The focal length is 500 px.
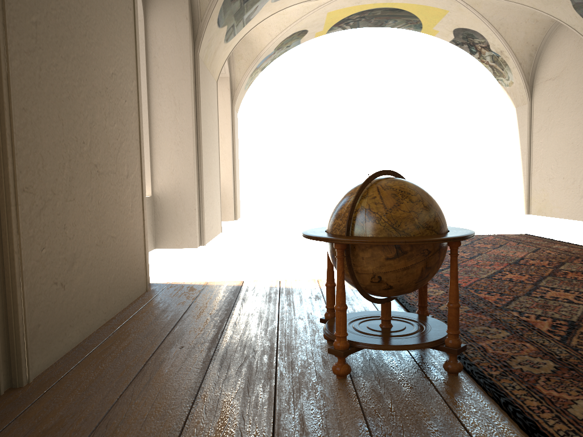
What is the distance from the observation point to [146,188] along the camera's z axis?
10.7 m

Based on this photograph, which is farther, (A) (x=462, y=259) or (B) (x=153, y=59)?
(B) (x=153, y=59)

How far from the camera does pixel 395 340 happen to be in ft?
11.6

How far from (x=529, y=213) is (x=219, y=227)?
483 inches

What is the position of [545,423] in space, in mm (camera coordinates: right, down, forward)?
(1376, 1059, 2738)

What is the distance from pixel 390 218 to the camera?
3.42 meters

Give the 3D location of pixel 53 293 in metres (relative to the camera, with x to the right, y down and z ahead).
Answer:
(-1.85, 0.51, 3.93)

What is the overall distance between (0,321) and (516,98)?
20.4 meters

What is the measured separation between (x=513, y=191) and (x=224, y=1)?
14393mm

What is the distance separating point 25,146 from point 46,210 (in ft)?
1.73

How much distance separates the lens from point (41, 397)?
10.7ft

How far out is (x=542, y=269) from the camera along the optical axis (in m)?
7.42

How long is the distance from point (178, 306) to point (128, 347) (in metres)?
1.44

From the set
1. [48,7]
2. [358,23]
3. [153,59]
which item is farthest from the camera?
[358,23]

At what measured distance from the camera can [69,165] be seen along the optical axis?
4262mm

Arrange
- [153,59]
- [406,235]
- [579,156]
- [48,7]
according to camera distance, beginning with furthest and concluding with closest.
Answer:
1. [579,156]
2. [153,59]
3. [48,7]
4. [406,235]

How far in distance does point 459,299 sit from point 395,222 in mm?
2649

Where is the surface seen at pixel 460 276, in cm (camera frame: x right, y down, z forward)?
(235, 66, 702)

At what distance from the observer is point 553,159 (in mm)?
17441

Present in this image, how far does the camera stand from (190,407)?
10.1 ft

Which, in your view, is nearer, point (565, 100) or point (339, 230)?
point (339, 230)

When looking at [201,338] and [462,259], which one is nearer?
[201,338]

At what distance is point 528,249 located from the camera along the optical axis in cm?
955
